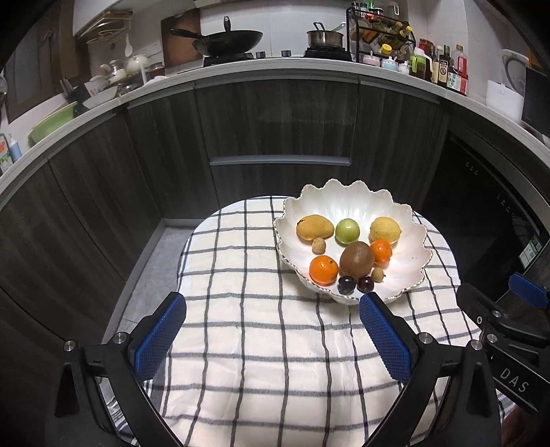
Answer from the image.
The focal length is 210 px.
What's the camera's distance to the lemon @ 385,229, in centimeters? around 35.1 cm
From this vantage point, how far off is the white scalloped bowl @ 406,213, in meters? around 0.371 m
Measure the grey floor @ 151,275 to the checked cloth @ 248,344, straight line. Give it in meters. around 0.898 m
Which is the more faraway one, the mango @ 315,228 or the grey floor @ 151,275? the grey floor
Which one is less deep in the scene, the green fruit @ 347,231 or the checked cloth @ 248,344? the checked cloth
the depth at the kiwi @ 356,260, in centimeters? around 31.4 cm
